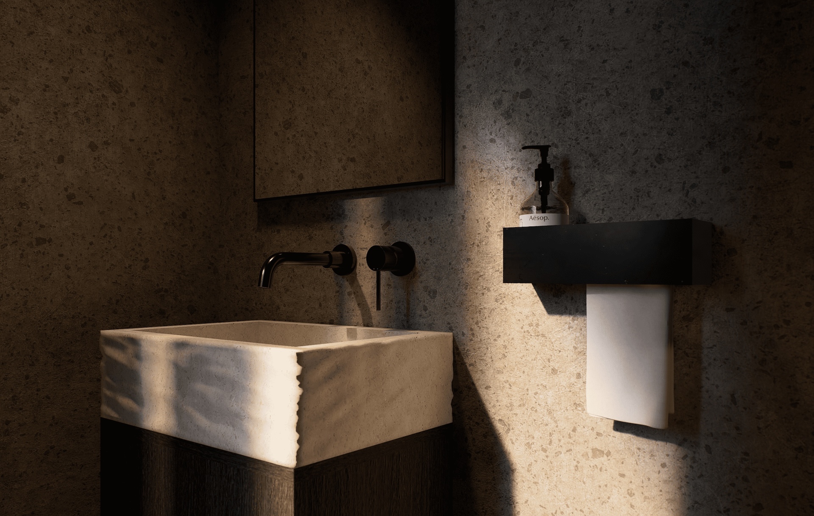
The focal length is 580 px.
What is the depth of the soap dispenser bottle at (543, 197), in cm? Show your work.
Endpoints: (544, 145), (544, 225)
Real size ≈ 13.9 cm
Size in the image = 225 − 145 = 80 px
Depth = focal length × real size / size in the image = 580 × 13.9 / 80 = 100.8 cm
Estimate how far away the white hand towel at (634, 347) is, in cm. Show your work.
Endpoints: (630, 285), (629, 422)
Real size ≈ 21.3 cm
Size in the image = √((630 − 629)² + (422 − 285)²) = 137 px
Depth = focal length × real size / size in the image = 580 × 21.3 / 137 = 90.2 cm
